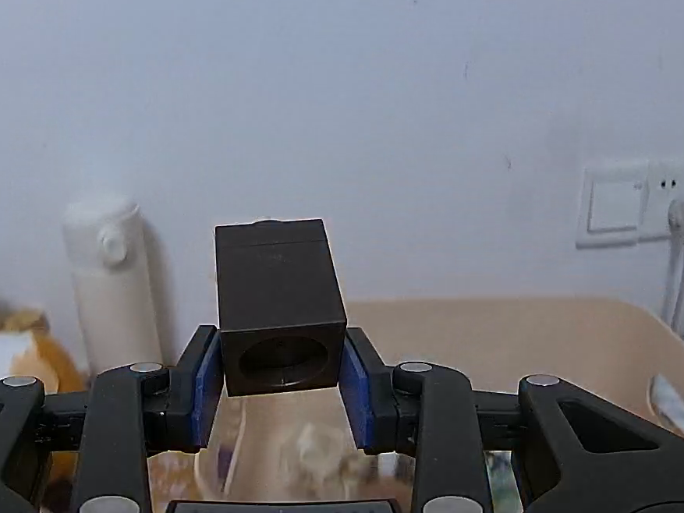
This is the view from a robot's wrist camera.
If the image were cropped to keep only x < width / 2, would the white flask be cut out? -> No
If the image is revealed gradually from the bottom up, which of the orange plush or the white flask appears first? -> The orange plush
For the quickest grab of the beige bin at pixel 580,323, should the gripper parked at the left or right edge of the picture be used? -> Right
